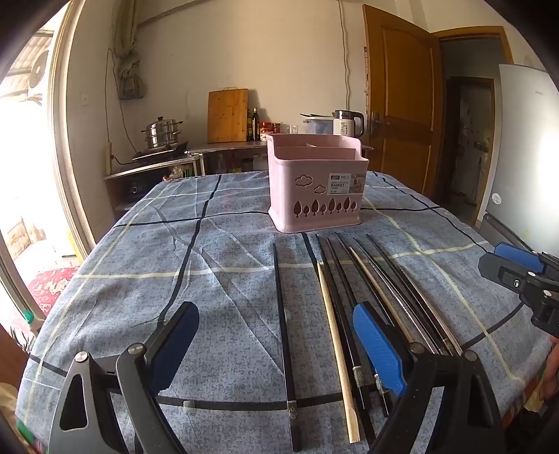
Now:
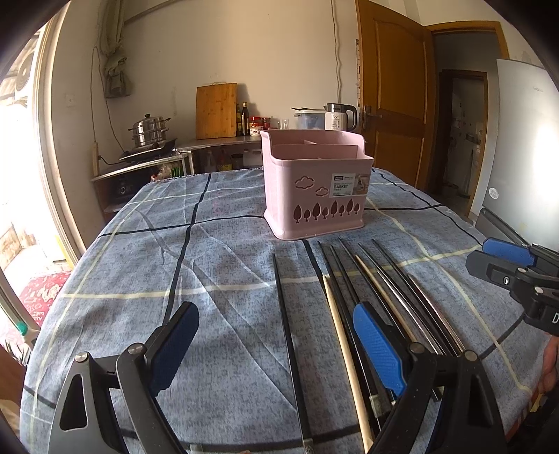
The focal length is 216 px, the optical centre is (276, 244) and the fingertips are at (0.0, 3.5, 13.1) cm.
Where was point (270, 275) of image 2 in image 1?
[269, 260]
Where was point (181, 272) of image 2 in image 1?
[191, 256]
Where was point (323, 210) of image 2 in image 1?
[321, 207]
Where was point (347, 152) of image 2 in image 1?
[345, 155]
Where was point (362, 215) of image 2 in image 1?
[359, 213]
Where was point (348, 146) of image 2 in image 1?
[347, 149]
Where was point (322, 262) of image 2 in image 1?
[317, 252]
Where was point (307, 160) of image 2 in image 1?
[306, 160]
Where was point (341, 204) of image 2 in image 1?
[338, 201]
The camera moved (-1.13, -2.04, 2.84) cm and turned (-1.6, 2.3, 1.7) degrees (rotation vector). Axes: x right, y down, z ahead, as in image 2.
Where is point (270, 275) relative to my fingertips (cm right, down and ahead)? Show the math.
In image 1: (269, 260)
Lens distortion: small
Corrected for the turn = (269, 260) rotated by (1.6, -2.3, -1.7) degrees = (261, 254)
Parallax in y = 254 - 275 = -21 px
Pixels from centre = 254 - 244 = 10 px
Depth = (focal length * move down - pixels from centre * move ahead) / parallax = (216 * (-2.04) - 10 * 2.84) / (-21) = (-440.64 - 28.4) / (-21) = -469.04 / (-21) = 22.3 cm
Right of the camera = (x - centre x) * depth / focal length = (270 - 276) * 22.3 / 216 = -0.6 cm
Down from the camera = (y - centre y) * depth / focal length = (275 - 244) * 22.3 / 216 = 3.2 cm
Offset = (right, down, depth) - fingertips = (-0.6, 3.2, 22.3) - (0.0, 3.5, 13.1) = (-0.6, -0.3, 9.2) cm
Between the fingers? no
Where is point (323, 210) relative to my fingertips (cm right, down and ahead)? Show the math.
In image 1: (321, 207)
Lens distortion: small
Corrected for the turn = (321, 207) rotated by (1.6, -2.3, -1.7) degrees = (311, 200)
Parallax in x = 311 - 323 = -12 px
Pixels from centre = 311 - 276 = 35 px
Depth = (focal length * move right - pixels from centre * move ahead) / parallax = (216 * (-1.13) - 35 * 2.84) / (-12) = (-244.08 - 99.4) / (-12) = -343.48 / (-12) = 28.6 cm
Right of the camera = (x - centre x) * depth / focal length = (323 - 276) * 28.6 / 216 = 6.2 cm
Down from the camera = (y - centre y) * depth / focal length = (210 - 244) * 28.6 / 216 = -4.5 cm
Offset = (right, down, depth) - fingertips = (6.2, -4.5, 28.6) - (0.0, 3.5, 13.1) = (6.2, -8.0, 15.5) cm
Between the fingers? no
